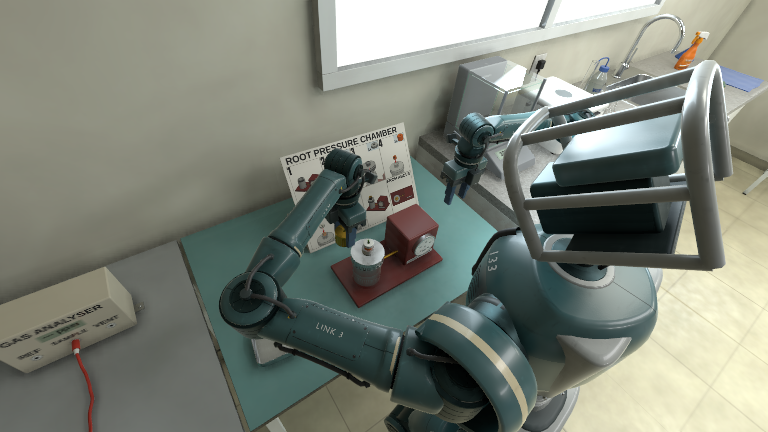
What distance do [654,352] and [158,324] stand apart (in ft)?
7.45

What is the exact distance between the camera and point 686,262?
319 mm

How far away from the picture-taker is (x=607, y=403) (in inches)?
63.14

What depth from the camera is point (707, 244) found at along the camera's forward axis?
0.30 meters

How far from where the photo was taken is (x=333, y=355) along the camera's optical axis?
454 millimetres

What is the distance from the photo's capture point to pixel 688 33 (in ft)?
8.05

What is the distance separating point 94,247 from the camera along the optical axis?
929mm

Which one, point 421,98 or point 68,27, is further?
point 421,98

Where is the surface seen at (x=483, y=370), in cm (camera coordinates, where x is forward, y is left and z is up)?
(38.9, -11.5, -17.8)

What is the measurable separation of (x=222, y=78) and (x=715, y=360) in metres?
2.61

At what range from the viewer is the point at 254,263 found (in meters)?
0.52

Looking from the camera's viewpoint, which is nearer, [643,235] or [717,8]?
[643,235]

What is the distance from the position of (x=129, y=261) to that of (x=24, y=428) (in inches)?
16.42

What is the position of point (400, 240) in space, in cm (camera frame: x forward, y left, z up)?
(96.8, -4.7, -7.0)

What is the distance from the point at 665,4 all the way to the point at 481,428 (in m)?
2.61

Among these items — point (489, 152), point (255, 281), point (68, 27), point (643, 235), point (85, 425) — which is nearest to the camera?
point (643, 235)

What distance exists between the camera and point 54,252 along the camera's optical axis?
87.7cm

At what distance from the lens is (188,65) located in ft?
2.57

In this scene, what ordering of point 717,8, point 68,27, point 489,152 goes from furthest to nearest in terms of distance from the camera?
point 717,8, point 489,152, point 68,27

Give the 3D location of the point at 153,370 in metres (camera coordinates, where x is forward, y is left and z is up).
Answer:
(0.779, 0.533, -0.357)

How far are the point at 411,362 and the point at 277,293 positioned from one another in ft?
0.69

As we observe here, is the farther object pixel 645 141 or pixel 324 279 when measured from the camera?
pixel 324 279

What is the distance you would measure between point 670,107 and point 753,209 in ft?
11.85
